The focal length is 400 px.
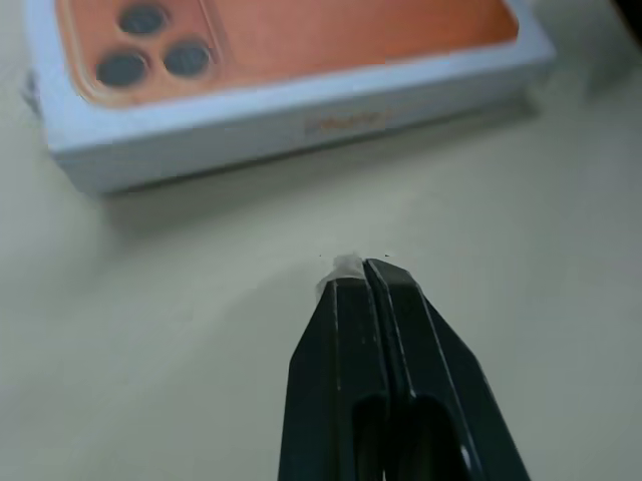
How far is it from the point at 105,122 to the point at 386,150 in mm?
95

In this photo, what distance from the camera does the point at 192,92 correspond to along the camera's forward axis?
11.3 cm

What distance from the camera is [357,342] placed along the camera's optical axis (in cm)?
6.5

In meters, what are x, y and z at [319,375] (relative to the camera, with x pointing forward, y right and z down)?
(0.061, 0.000, 0.021)

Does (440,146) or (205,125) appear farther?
(440,146)

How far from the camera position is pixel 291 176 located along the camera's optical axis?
14.2 cm

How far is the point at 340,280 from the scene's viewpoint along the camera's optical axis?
0.080m

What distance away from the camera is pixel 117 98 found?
0.353ft

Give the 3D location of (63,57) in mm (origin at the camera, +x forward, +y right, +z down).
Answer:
(107, -71, -51)

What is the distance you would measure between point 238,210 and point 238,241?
1.1 centimetres

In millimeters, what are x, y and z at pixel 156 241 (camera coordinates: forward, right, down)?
(130, -54, 0)

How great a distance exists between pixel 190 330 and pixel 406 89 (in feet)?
0.347

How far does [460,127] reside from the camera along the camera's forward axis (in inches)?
6.23

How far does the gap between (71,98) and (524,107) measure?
16.6cm

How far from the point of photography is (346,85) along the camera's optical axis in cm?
12.5

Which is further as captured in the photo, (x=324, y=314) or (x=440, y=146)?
(x=440, y=146)

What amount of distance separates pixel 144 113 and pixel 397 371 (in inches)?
3.67

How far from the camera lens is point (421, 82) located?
13.4 cm

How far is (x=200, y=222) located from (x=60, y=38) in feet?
0.212

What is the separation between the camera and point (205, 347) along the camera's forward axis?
11.8 cm

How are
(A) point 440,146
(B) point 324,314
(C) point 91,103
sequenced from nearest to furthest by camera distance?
1. (B) point 324,314
2. (C) point 91,103
3. (A) point 440,146

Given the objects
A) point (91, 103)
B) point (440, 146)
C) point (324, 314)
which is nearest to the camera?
point (324, 314)

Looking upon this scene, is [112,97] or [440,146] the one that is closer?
[112,97]
